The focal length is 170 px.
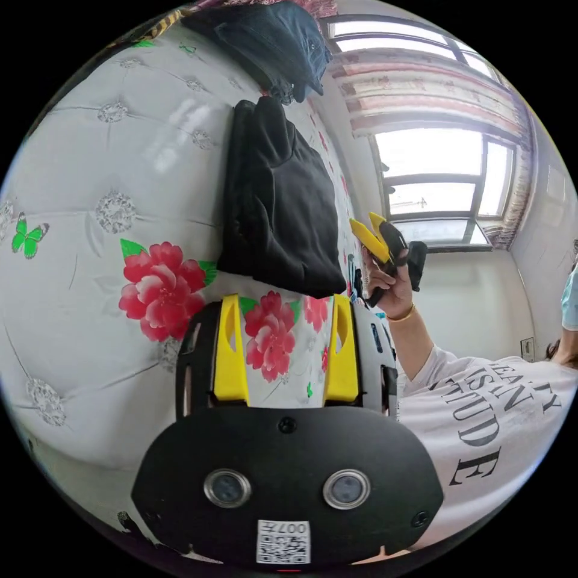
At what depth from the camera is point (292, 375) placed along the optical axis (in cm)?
25.5

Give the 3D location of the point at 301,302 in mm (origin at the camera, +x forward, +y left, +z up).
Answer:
(302, -20, -16)

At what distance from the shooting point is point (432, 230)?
1.65 metres

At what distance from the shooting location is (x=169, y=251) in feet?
0.35

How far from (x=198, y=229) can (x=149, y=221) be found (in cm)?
4.6

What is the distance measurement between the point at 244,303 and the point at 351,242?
3.303 feet

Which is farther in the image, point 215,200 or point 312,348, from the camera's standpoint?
point 312,348

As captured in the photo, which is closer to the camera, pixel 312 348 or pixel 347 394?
pixel 347 394

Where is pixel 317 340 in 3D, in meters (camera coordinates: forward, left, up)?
(0.361, -0.060, -0.102)

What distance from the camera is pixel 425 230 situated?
1.69m

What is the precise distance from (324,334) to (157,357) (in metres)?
0.36

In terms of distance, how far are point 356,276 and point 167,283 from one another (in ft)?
3.22

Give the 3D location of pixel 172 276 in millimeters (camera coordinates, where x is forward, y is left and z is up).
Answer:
(109, 88, 13)

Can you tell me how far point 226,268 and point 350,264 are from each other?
0.81m

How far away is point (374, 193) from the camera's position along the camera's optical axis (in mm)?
1400

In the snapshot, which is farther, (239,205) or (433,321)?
(433,321)

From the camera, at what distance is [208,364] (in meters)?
0.07

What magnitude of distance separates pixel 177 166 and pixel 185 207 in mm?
42

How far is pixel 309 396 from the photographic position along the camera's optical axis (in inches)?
11.88

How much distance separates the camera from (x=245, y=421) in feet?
0.15

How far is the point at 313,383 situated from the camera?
0.32 metres

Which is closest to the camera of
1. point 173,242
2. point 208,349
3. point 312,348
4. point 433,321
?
point 208,349

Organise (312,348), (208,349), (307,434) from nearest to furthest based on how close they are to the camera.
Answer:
(307,434) → (208,349) → (312,348)
